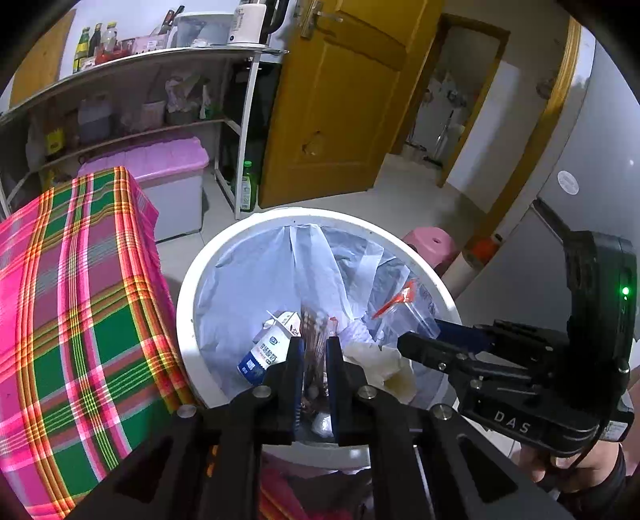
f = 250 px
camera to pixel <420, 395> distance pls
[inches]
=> 6.9 inches.
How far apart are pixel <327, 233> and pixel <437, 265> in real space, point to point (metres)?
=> 0.870 metres.
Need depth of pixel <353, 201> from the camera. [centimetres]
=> 138.1 centimetres.
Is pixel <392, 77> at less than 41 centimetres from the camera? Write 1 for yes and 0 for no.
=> 0
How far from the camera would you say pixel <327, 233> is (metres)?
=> 0.273 metres.
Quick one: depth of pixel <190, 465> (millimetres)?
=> 46 millimetres.
